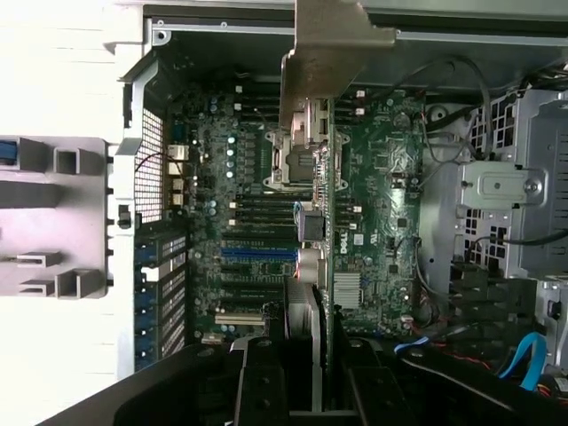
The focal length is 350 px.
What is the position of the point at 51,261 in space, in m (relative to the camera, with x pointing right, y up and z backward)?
(-0.289, -0.055, -0.433)

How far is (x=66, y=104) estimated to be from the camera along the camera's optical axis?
0.443 m

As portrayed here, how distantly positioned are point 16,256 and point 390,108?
510mm

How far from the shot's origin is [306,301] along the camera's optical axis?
0.135 metres

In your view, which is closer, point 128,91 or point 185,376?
point 185,376

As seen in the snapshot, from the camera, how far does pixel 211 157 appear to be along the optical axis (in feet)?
1.399

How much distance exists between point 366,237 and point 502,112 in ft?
0.665

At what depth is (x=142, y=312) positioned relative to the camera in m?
0.317

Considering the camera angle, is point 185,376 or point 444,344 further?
point 444,344

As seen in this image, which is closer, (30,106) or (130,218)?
(130,218)

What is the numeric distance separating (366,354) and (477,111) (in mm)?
419

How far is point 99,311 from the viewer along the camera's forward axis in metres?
0.457

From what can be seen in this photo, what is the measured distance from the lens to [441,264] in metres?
0.449

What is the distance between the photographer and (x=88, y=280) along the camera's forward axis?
428mm

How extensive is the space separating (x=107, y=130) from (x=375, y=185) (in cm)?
34.7

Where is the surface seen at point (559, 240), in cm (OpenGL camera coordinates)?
(28.6, -2.4, -35.7)

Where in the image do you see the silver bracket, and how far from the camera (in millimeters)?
(336,41), 85 millimeters

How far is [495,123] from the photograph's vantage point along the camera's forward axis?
0.389 m
